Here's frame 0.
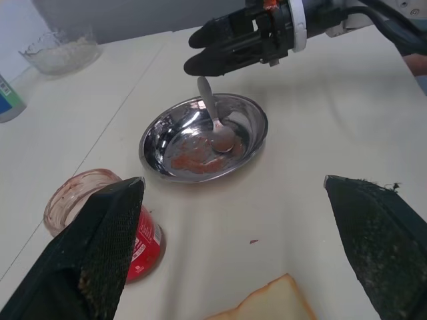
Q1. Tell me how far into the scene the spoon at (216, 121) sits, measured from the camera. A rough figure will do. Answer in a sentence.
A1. Looking through the camera, the spoon at (216, 121) is about 12 inches away.

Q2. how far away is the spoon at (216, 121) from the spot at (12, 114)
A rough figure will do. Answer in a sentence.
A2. In the real scene, the spot at (12, 114) and the spoon at (216, 121) are separated by 16 inches, point to point.

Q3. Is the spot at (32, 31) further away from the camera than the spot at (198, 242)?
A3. yes

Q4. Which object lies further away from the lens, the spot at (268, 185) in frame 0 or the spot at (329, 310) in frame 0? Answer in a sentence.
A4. Of the spot at (268, 185) in frame 0 and the spot at (329, 310) in frame 0, the one with the larger depth is the spot at (268, 185) in frame 0.

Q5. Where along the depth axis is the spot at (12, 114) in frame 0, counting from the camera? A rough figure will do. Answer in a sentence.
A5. The spot at (12, 114) in frame 0 appears at a camera distance of 19 inches.

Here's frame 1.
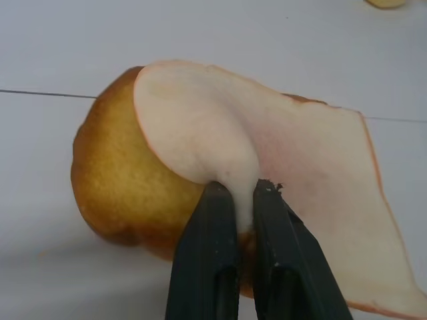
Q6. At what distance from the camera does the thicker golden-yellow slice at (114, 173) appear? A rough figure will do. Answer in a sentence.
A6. Looking through the camera, the thicker golden-yellow slice at (114, 173) is about 4 inches away.

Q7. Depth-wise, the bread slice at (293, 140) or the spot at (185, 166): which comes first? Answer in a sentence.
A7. Comparing the bread slice at (293, 140) with the spot at (185, 166), the nearer to the camera is the spot at (185, 166).

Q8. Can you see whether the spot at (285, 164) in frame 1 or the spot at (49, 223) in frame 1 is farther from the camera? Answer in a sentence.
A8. Comparing the spot at (285, 164) in frame 1 with the spot at (49, 223) in frame 1, the object at greater depth is the spot at (285, 164) in frame 1.

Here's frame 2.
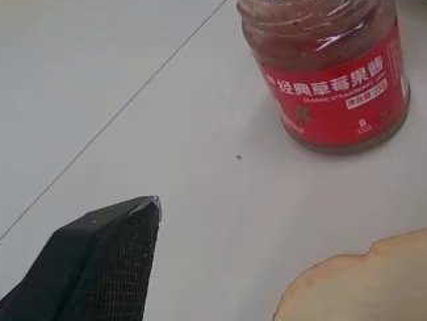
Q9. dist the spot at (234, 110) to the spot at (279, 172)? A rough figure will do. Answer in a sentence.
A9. distance from the spot at (234, 110) to the spot at (279, 172) is roughly 2 inches

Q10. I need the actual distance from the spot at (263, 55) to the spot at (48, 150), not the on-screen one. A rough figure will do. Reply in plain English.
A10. Straight-line distance, the spot at (263, 55) to the spot at (48, 150): 6 inches.

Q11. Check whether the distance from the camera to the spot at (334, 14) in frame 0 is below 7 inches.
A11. no

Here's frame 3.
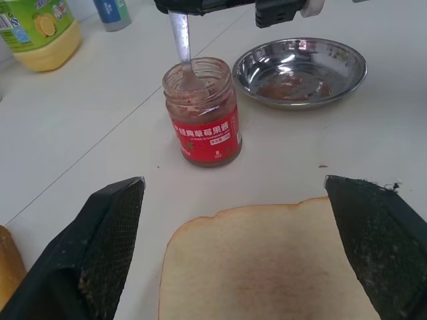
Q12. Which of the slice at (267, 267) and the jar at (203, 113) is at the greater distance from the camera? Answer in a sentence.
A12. For the slice at (267, 267) versus the jar at (203, 113), the deeper object is the jar.

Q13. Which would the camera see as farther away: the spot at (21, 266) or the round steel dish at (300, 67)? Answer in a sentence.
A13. Measured from the camera, the farther of the spot at (21, 266) and the round steel dish at (300, 67) is the round steel dish at (300, 67).

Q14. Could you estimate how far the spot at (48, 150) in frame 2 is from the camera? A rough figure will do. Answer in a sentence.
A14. The range from the camera to the spot at (48, 150) in frame 2 is 12 inches.

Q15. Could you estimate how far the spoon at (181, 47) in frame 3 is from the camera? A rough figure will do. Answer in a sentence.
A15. The scene depth at the spoon at (181, 47) in frame 3 is 8 inches.

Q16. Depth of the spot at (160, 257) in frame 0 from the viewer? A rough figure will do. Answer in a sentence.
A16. The spot at (160, 257) in frame 0 sits 8 inches from the camera.

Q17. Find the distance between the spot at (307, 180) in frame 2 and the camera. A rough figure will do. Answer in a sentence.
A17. Along the camera's viewing axis, the spot at (307, 180) in frame 2 is 8 inches out.

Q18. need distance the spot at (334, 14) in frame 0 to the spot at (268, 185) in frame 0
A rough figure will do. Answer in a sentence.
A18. The distance from the spot at (334, 14) in frame 0 to the spot at (268, 185) in frame 0 is 6 inches.

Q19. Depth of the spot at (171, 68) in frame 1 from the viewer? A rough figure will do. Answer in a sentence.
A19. The spot at (171, 68) in frame 1 has a depth from the camera of 4 inches.

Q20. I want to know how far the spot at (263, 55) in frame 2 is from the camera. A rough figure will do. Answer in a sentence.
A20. From where the picture was taken, the spot at (263, 55) in frame 2 is about 7 inches away.

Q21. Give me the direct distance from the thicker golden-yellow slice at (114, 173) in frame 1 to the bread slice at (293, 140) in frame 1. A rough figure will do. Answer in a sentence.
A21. Taking depth into account, the thicker golden-yellow slice at (114, 173) in frame 1 and the bread slice at (293, 140) in frame 1 are 4 inches apart.

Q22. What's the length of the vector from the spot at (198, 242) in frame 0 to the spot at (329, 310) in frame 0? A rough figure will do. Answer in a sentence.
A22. The spot at (198, 242) in frame 0 and the spot at (329, 310) in frame 0 are 4 inches apart.

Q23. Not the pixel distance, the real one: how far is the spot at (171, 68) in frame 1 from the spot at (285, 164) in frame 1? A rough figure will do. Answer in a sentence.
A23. A straight line from the spot at (171, 68) in frame 1 to the spot at (285, 164) in frame 1 would be 3 inches long.

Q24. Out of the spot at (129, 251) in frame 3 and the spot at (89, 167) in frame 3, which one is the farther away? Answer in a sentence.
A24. Of the spot at (129, 251) in frame 3 and the spot at (89, 167) in frame 3, the one with the larger depth is the spot at (89, 167) in frame 3.

